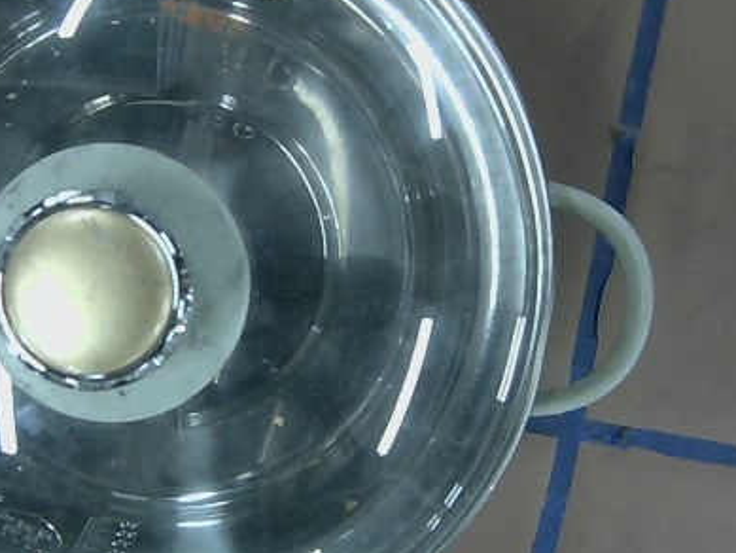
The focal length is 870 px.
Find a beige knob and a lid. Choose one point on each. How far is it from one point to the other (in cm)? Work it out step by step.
Beige knob: at (87, 279), depth ≈ 19.0 cm
Lid: at (125, 237), depth ≈ 19.1 cm
Gap across the image ≈ 1.2 cm
Depth gap = 19.1 - 19.0 = 0.1 cm
Distance = √(gap across the image² + depth gap²) = √(1.2² + 0.1²) = 1.2 cm
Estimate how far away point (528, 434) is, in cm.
38.8
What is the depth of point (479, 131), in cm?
25.4
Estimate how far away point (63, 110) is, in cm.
31.8
